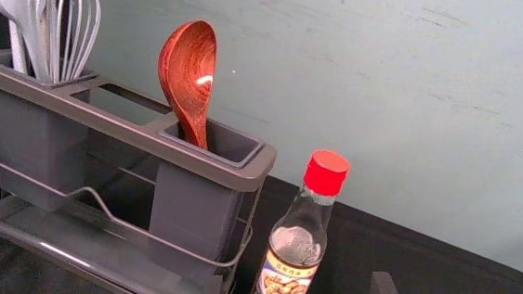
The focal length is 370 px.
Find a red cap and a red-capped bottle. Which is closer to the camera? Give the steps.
Red cap: pixel (327, 169), depth ≈ 25.6 cm
Red-capped bottle: pixel (296, 248), depth ≈ 28.4 cm
Comparison: 25.6 < 28.4
Closer to the camera: red cap
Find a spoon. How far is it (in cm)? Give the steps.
Position in the image: (189, 52)
Edges: (181, 124), (191, 21)
Size in pixels = sqrt((191 - 181)^2 + (124 - 21)^2) = 103 px
Real size ≈ 7.1 cm
Distance from the camera = focal length * real size / size in pixels = 370 * 7.1 / 103 = 25.5 cm
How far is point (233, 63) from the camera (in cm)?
82.1
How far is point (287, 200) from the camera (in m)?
0.52
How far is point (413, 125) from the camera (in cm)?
78.1
